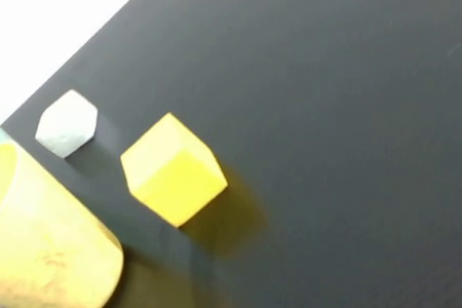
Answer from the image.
[request] How wide does the hand have to open to take the white block (m)? Round it.
[reply] 0.05 meters
[request] The yellow cup is how far from the camera (m)? Round it.
[reply] 0.29 meters
